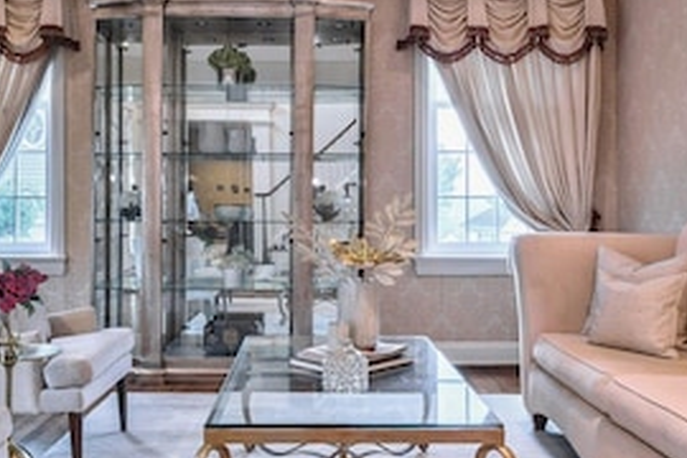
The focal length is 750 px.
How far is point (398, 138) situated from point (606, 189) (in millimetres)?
1376

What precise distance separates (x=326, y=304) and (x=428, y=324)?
0.79 m

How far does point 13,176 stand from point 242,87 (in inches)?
64.9

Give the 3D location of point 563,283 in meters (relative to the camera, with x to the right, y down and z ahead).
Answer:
(1.00, 0.24, 3.57)

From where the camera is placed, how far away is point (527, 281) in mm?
3585

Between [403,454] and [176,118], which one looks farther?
[176,118]

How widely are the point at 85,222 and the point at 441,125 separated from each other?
2.40m

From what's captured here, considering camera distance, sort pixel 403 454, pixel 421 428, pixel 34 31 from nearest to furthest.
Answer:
pixel 421 428 → pixel 403 454 → pixel 34 31

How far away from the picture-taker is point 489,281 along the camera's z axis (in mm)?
4981

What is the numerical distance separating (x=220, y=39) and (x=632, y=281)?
2675 millimetres

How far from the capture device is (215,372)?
179 inches

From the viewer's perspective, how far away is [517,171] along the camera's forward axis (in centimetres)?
482

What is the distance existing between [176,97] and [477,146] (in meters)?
1.89

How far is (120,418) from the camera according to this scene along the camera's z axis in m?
3.55

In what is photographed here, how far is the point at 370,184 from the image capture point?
4.84m

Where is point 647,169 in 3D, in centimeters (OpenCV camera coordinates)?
(175, -36, 449)

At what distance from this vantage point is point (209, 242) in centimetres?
458

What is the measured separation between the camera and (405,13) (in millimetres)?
4759

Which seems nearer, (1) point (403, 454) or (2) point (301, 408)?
(2) point (301, 408)

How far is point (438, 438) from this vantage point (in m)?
2.13

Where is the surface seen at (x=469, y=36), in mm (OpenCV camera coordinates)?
(772, -1203, 4651)

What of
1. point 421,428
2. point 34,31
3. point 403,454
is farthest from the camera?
point 34,31

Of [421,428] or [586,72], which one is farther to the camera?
[586,72]
